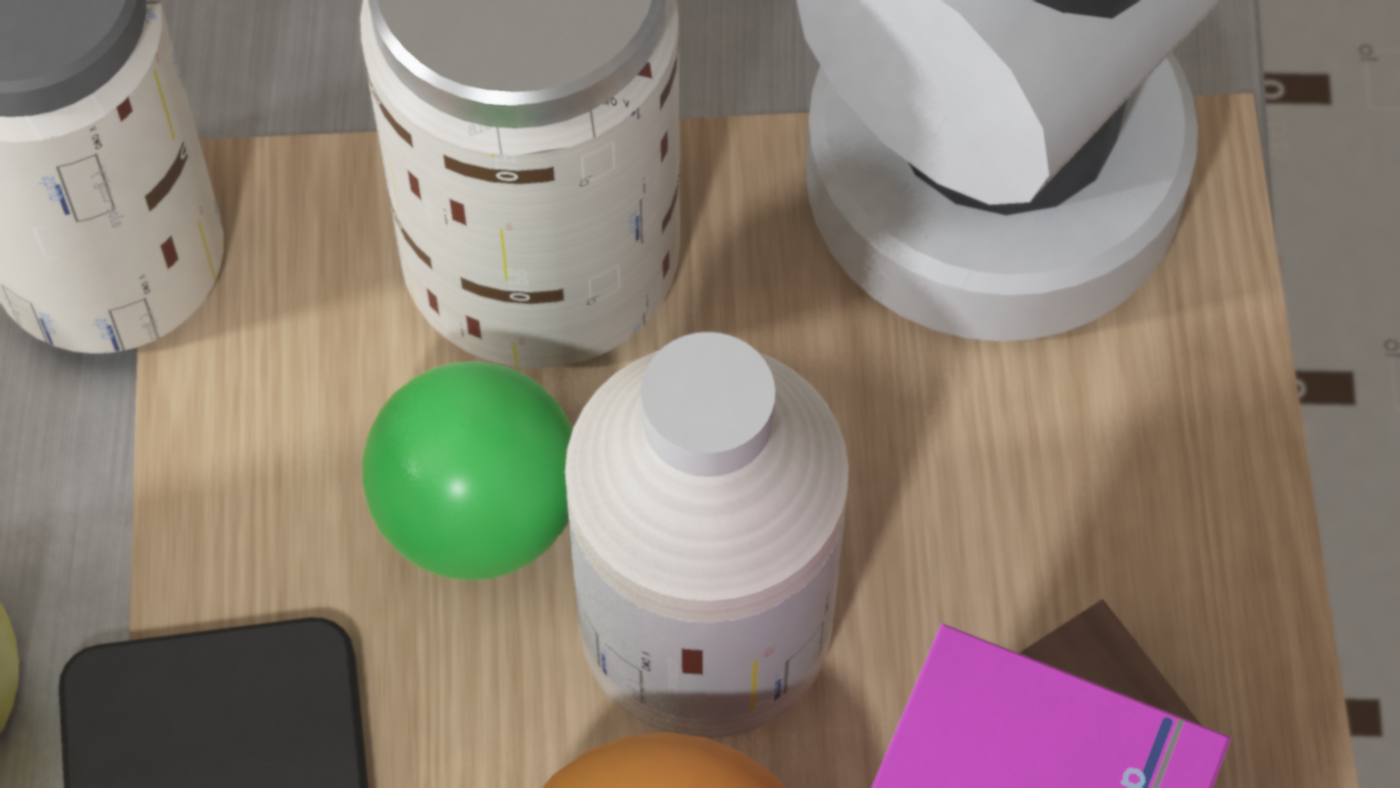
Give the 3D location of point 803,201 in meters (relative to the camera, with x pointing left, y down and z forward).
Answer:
(-0.029, -0.054, 0.875)

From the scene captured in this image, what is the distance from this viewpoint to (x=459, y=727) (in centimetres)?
80.7

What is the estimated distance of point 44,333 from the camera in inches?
33.19

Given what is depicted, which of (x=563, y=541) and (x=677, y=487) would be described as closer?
(x=677, y=487)

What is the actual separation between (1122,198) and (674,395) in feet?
0.62

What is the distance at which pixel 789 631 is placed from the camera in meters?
0.76

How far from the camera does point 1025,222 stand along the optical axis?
32.78 inches

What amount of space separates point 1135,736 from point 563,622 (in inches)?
8.90

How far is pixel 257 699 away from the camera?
801mm

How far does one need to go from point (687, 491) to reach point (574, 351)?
14.0cm

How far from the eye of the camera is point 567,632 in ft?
2.69

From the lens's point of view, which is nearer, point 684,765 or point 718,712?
point 684,765

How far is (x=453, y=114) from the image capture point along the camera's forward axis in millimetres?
738

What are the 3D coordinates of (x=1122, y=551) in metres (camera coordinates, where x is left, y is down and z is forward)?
(-0.112, 0.042, 0.829)

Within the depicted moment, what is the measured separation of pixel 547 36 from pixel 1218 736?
0.762 ft

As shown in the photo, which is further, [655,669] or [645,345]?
[645,345]

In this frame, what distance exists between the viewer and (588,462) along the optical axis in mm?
728

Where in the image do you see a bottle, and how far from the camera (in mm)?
[706, 535], 713 mm
